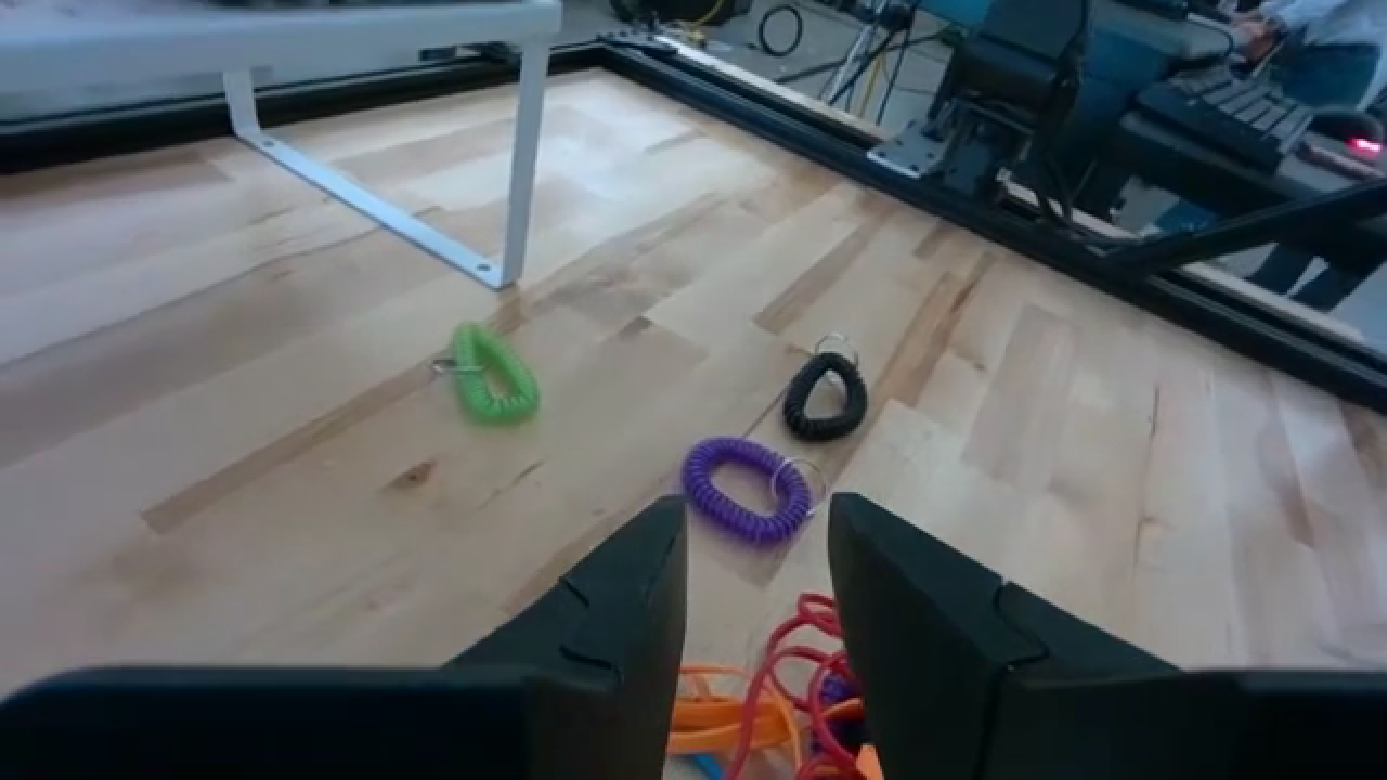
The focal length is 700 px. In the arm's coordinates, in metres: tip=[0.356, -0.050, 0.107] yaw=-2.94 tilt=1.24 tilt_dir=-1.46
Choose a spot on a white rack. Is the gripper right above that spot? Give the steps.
White rack: pixel (74, 42)
Where the gripper would land: below the image
Gap right in the image ~ -0.161 m
Gap up in the image ~ 0.102 m
Image right, in the arm's axes = (cos(yaw), sin(yaw)) = (cos(-2.94), sin(-2.94)) = (-0.980, -0.200)
Image up, in the arm's axes = (-sin(yaw), cos(yaw)) = (0.200, -0.980)
Move = gap right * image right + gap up * image up = -0.161 * (-0.980, -0.200) + 0.102 * (0.200, -0.980) = (0.178, -0.068) m
Goal = tip + move = (0.356, -0.050) + (0.178, -0.068) = (0.534, -0.118) m
Length of the move = sqrt(0.178**2 + (-0.068)**2) = 0.191 m
Lined up (within 0.02 m)? 0.191 >= 0.02, so no
